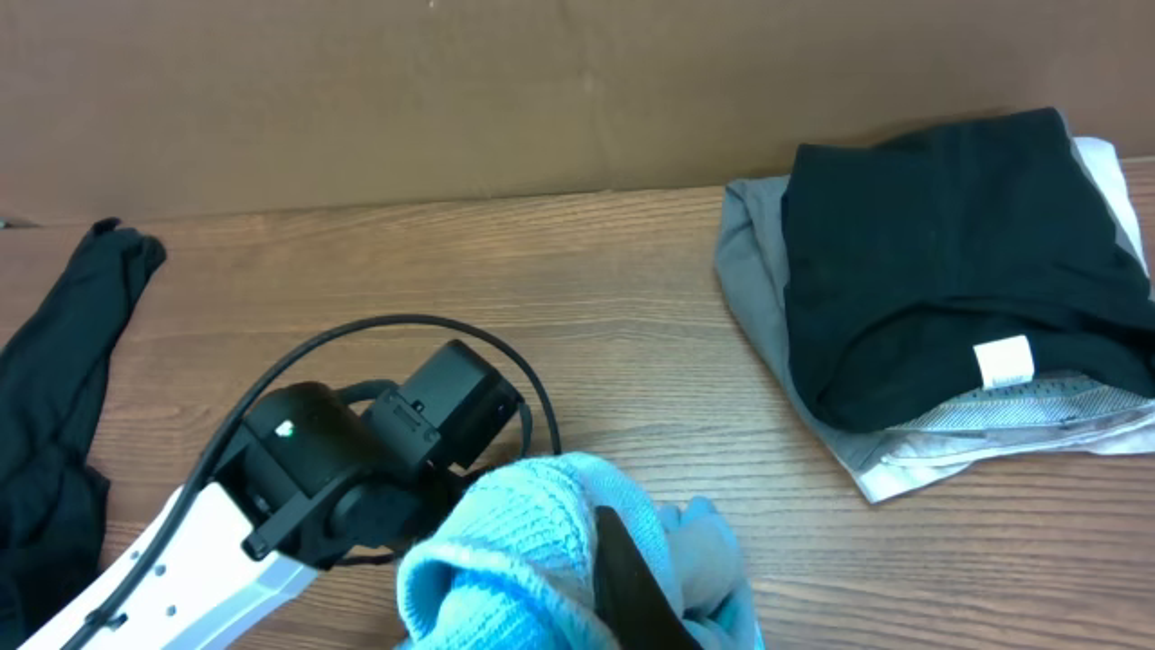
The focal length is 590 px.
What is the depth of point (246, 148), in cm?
62.3
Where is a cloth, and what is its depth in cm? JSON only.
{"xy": [55, 358], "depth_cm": 68.4}
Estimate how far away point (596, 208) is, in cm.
63.3
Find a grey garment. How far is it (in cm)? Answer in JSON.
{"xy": [1060, 407], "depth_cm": 39.2}
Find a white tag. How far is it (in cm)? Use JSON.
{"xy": [1004, 354], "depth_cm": 33.5}
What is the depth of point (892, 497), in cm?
45.7
